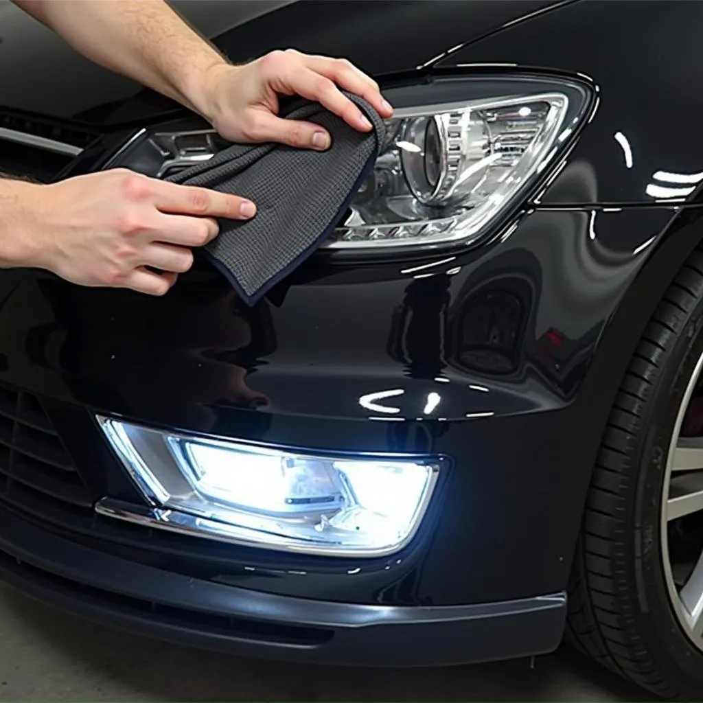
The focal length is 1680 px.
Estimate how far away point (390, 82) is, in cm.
173.9
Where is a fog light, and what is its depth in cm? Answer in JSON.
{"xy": [274, 493], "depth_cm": 176.4}
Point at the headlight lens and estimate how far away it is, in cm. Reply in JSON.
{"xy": [429, 158], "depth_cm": 172.1}
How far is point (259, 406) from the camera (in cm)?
167.5
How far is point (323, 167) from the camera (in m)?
1.68
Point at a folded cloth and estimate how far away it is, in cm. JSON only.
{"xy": [285, 196], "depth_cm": 169.1}
